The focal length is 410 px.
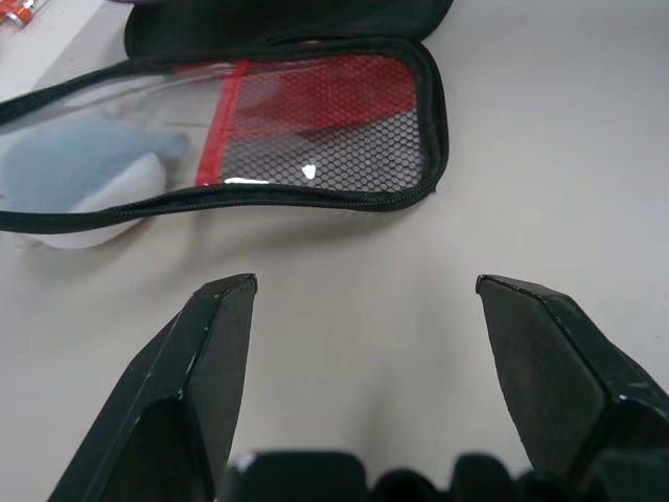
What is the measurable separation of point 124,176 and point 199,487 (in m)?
0.182

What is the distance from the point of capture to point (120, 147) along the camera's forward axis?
21.3 cm

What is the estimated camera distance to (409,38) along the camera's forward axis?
0.222m

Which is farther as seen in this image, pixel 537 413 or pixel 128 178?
pixel 128 178

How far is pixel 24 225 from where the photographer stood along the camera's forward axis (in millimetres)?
177

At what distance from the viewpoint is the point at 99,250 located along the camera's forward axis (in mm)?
223

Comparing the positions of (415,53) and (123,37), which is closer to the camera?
(415,53)

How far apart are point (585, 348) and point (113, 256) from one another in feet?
0.721

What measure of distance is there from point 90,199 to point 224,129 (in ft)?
0.252

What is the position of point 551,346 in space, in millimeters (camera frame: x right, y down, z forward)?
(37, 16, 70)

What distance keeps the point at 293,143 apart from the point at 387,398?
134 mm

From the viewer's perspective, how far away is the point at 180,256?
202 millimetres

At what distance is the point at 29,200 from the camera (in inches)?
7.92

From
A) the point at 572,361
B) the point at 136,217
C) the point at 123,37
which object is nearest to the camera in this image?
the point at 572,361

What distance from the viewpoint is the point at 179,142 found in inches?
8.97

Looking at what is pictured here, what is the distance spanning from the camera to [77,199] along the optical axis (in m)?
0.200

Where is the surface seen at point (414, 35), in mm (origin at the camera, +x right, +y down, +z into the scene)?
(44, -119, 223)

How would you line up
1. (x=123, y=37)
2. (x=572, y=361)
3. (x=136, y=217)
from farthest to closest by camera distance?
(x=123, y=37) > (x=136, y=217) > (x=572, y=361)

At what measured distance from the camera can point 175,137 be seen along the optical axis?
23.0 centimetres

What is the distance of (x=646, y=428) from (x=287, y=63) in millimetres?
234

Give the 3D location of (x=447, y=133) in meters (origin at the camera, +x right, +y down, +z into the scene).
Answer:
(0.052, -0.055, 0.190)

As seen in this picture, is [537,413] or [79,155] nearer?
[537,413]
